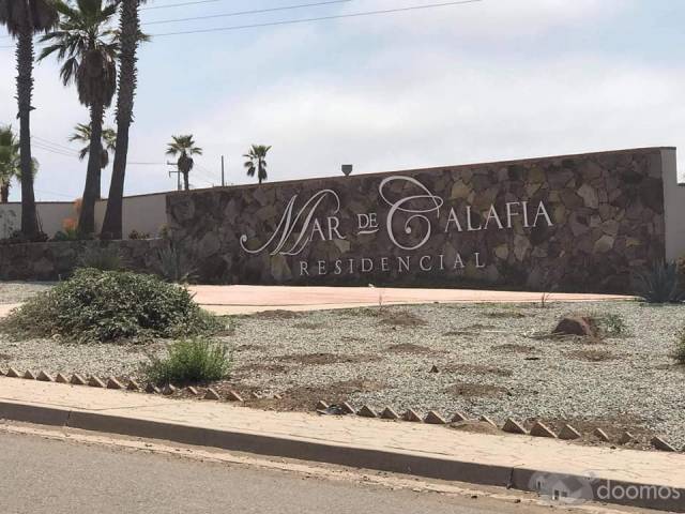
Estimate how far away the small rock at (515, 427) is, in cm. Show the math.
Edge pixels: (504, 423), (527, 433)
Real span: about 22.3 cm
Span in pixels = sqrt((527 - 504)^2 + (433 - 423)^2) = 25 px
Focal length: about 880 px
Depth = focal length * real span / span in pixels = 880 * 22.3 / 25 = 785.0 cm
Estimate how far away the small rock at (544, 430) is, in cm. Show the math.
Edge pixels: (532, 425), (556, 437)
Real span: about 23.0 cm
Span in pixels = sqrt((556 - 532)^2 + (437 - 425)^2) = 27 px
Depth = focal length * real span / span in pixels = 880 * 23.0 / 27 = 749.6 cm
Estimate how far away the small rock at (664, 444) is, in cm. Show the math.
Edge pixels: (651, 438), (675, 451)
Real span: about 22.0 cm
Span in pixels = sqrt((675 - 651)^2 + (451 - 438)^2) = 27 px
Depth = focal length * real span / span in pixels = 880 * 22.0 / 27 = 717.0 cm
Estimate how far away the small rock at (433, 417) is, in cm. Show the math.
Edge pixels: (423, 420), (446, 422)
Real span: about 21.6 cm
Span in pixels = sqrt((446 - 423)^2 + (422 - 420)^2) = 23 px
Depth = focal length * real span / span in pixels = 880 * 21.6 / 23 = 826.4 cm
